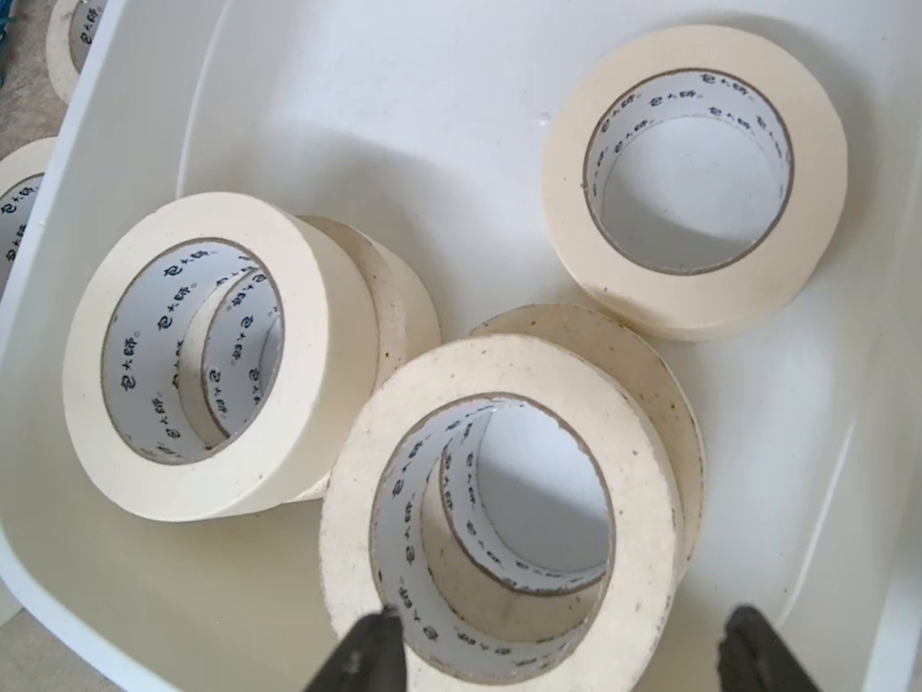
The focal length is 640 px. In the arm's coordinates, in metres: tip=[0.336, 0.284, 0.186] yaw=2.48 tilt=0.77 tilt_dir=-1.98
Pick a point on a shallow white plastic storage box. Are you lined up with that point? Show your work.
Shallow white plastic storage box: pixel (415, 85)
Where the gripper would land if lowered straight down: (634, 564)
Error right in the image ≈ -0.114 m
Error up in the image ≈ 0.202 m
Image right, in the arm's axes = (cos(yaw), sin(yaw)) = (cos(2.48), sin(2.48)) = (-0.789, 0.614)
Image up, in the arm's axes = (-sin(yaw), cos(yaw)) = (-0.614, -0.789)
Move = error right × image right + error up × image up = -0.114 × (-0.789, 0.614) + 0.202 × (-0.614, -0.789) = (-0.034, -0.229) m
New position = tip + move = (0.336, 0.284) + (-0.034, -0.229) = (0.302, 0.055) m
Length of the move = √((-0.034)² + (-0.229)²) = 0.232 m
Lined up (within 0.02 m)? 0.232 ≥ 0.02, so no
